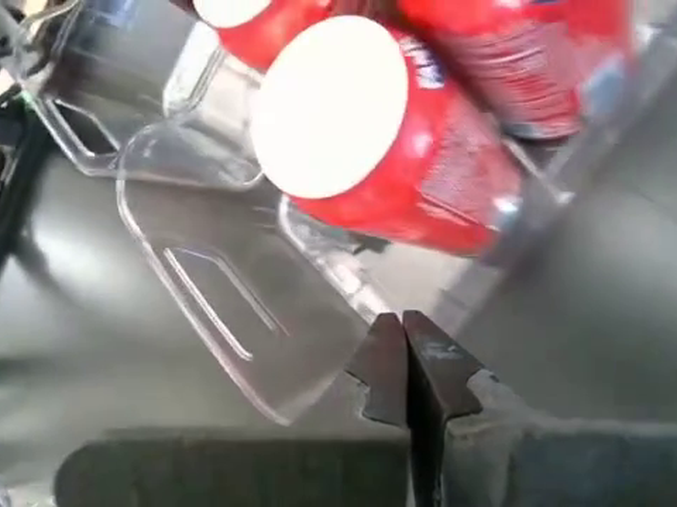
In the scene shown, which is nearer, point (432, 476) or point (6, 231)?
point (432, 476)

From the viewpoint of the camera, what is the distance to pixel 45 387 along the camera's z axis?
1.536 feet

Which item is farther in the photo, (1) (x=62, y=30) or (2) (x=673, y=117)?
(1) (x=62, y=30)

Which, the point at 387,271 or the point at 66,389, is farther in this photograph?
the point at 66,389

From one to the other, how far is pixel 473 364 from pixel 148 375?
0.358 m

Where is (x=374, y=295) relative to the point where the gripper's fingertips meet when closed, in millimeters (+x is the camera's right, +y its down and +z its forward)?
(7, 4, 145)

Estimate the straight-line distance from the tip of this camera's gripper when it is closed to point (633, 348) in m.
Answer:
0.141

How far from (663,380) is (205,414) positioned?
284mm

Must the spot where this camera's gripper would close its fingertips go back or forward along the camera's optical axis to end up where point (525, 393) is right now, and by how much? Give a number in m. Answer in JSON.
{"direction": "forward", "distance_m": 0.106}

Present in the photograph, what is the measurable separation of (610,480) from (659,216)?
0.644 ft

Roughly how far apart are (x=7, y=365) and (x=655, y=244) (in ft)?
2.034

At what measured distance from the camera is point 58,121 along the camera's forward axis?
0.253m

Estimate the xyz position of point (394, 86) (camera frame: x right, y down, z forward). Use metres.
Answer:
(0.015, -0.046, 0.126)

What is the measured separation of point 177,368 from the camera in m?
0.357

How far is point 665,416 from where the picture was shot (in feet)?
0.600

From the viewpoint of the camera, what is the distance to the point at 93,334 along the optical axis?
428 mm

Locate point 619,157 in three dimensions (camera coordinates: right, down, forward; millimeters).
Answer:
(125, -43, 200)

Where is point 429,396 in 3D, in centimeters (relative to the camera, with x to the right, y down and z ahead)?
(1.4, 2.3, 7.2)

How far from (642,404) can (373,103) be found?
6.66 inches

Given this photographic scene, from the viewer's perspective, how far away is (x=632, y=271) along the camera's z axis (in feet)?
0.636

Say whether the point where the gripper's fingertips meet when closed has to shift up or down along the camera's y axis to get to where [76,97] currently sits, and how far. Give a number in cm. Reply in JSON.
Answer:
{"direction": "up", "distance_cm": 10.8}

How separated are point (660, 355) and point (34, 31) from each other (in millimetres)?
345

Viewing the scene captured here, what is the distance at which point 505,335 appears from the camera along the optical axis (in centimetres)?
22.2

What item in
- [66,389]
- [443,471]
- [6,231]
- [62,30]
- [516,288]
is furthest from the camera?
[6,231]

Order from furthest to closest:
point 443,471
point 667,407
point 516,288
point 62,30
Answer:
point 62,30, point 516,288, point 667,407, point 443,471

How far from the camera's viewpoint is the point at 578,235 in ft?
0.677

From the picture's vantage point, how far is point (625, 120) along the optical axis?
20.0 cm
